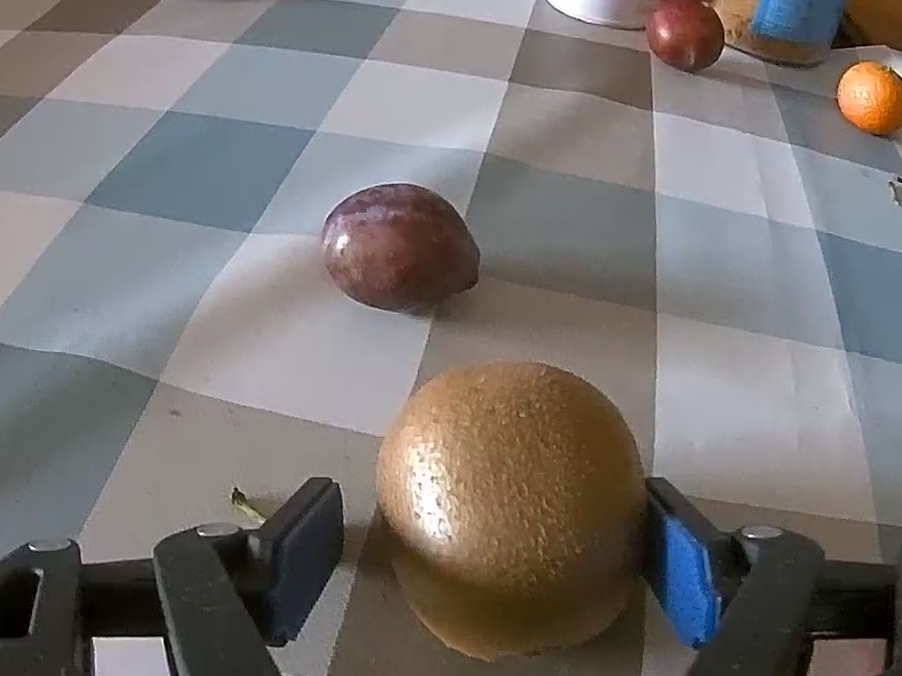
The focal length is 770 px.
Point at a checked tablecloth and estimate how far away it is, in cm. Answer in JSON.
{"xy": [231, 159], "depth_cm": 25.9}
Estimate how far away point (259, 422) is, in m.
0.182
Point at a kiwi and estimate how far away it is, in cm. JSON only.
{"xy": [510, 505], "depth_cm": 12.3}
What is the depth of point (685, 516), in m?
0.124
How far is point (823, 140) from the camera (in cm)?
32.4
